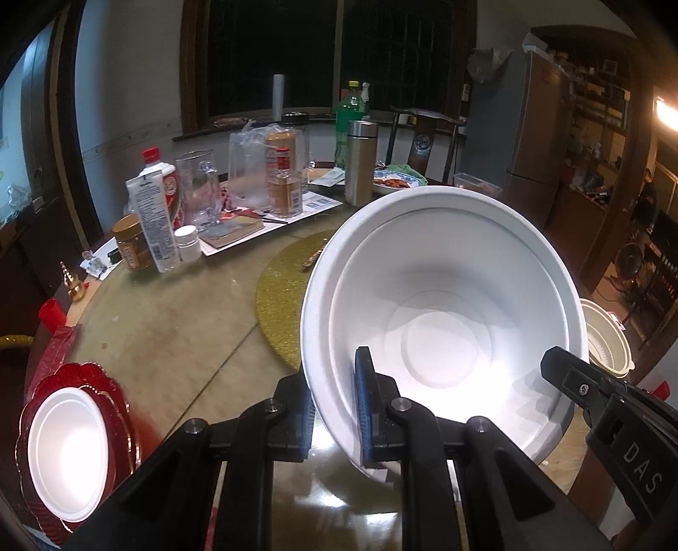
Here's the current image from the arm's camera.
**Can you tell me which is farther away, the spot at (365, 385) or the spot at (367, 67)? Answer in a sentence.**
Comparing the spot at (367, 67) and the spot at (365, 385), the more distant object is the spot at (367, 67).

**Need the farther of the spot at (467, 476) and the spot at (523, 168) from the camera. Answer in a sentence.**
Between the spot at (467, 476) and the spot at (523, 168), the greater distance from the camera belongs to the spot at (523, 168).

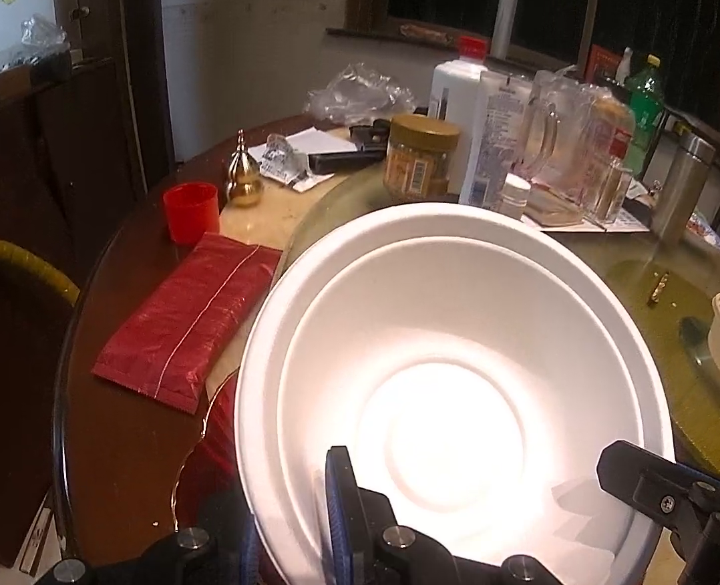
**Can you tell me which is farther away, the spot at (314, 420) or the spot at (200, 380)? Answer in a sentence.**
Comparing the spot at (200, 380) and the spot at (314, 420), the more distant object is the spot at (200, 380).

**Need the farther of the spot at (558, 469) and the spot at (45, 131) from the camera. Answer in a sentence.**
Between the spot at (558, 469) and the spot at (45, 131), the greater distance from the camera belongs to the spot at (45, 131).

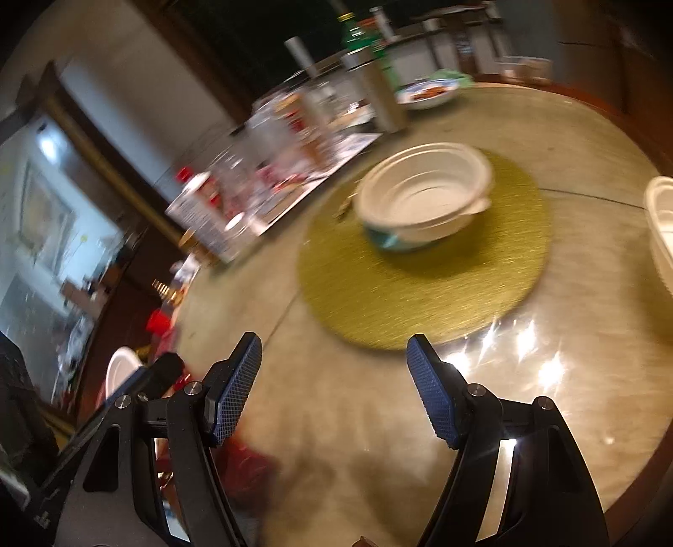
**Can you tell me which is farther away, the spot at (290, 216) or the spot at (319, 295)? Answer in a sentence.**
Comparing the spot at (319, 295) and the spot at (290, 216), the more distant object is the spot at (290, 216).

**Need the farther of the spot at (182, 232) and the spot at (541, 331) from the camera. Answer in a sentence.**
Between the spot at (182, 232) and the spot at (541, 331), the greater distance from the camera belongs to the spot at (182, 232).

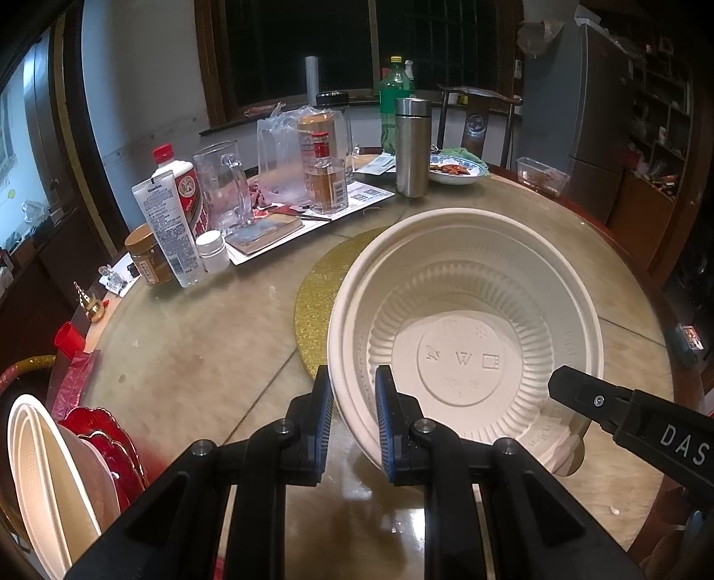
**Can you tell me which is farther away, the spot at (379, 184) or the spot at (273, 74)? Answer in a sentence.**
Comparing the spot at (273, 74) and the spot at (379, 184), the more distant object is the spot at (273, 74).

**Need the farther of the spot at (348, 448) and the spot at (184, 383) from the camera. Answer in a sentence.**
Between the spot at (348, 448) and the spot at (184, 383), the greater distance from the camera belongs to the spot at (184, 383).

